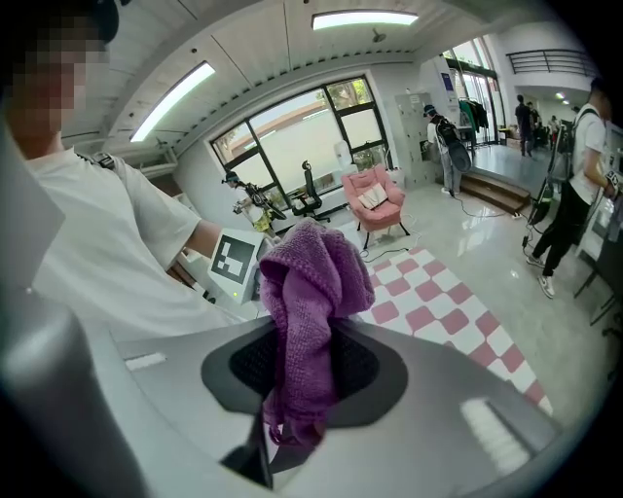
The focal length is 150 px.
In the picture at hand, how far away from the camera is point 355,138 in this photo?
9.463ft

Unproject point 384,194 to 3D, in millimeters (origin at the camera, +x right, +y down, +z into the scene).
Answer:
(1032, -676, 1784)

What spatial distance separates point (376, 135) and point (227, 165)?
11.845ft

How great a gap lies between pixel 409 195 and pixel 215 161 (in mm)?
4248

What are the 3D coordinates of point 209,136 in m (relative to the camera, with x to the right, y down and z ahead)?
(-2.163, -2.384, 2.456)

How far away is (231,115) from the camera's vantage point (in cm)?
226.1

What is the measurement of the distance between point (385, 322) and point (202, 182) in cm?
406.2

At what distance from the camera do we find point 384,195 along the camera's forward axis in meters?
1.789

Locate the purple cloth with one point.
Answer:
(312, 283)

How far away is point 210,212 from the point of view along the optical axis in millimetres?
3211

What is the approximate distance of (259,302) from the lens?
7.41 inches

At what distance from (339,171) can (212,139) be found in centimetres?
313.0

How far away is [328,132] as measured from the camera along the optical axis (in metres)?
2.824

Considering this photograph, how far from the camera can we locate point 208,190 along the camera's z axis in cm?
297.7

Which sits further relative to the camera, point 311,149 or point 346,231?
point 311,149

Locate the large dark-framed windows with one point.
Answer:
(302, 135)

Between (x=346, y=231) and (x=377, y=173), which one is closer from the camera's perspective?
(x=377, y=173)

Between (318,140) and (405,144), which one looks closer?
(405,144)

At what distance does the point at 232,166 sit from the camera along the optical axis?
3053mm
